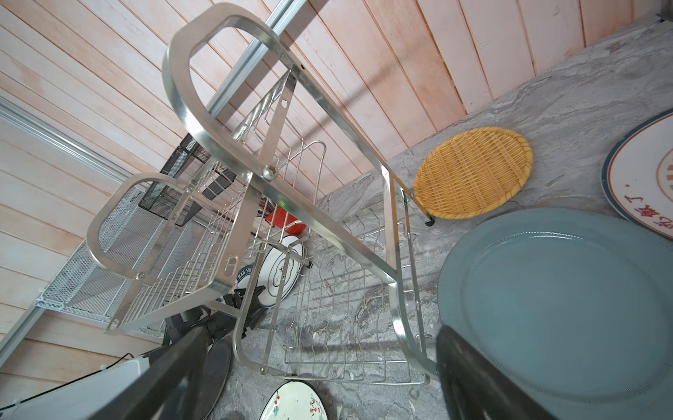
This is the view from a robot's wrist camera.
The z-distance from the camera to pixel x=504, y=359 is 0.270 m.
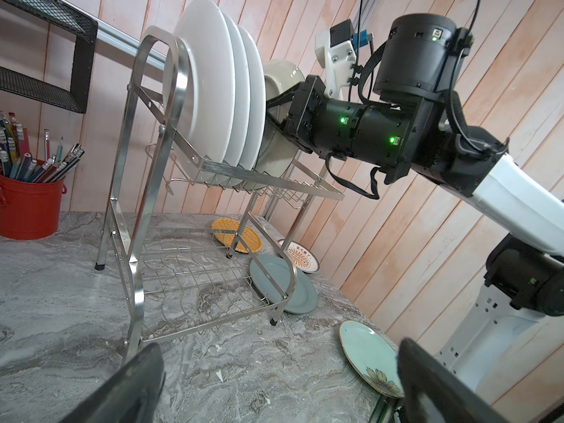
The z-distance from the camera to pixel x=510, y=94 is 0.661 m.
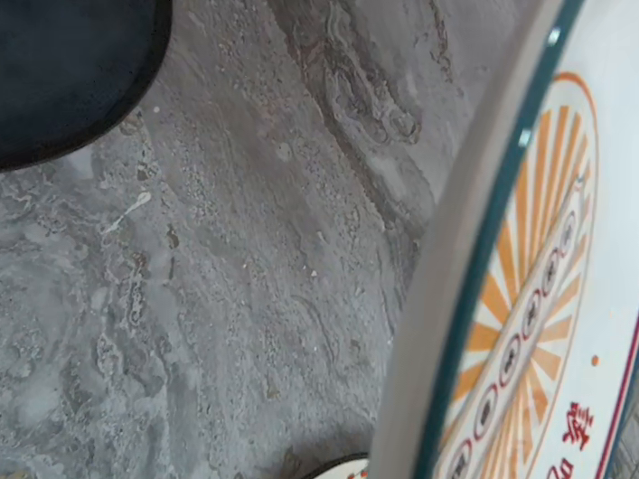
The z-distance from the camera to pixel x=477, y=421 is 0.141 m.
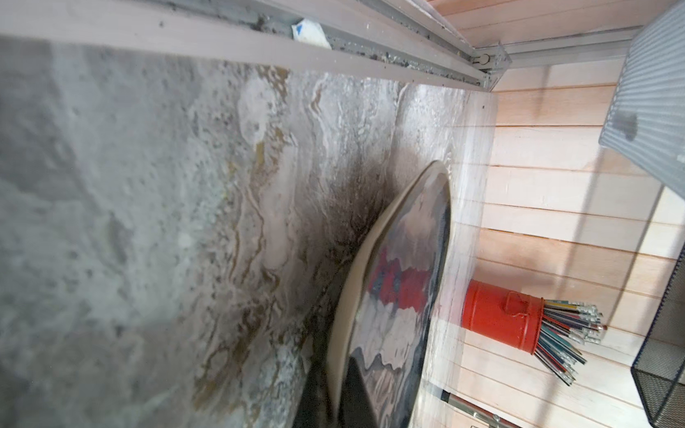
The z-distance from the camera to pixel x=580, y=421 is 0.588 m.
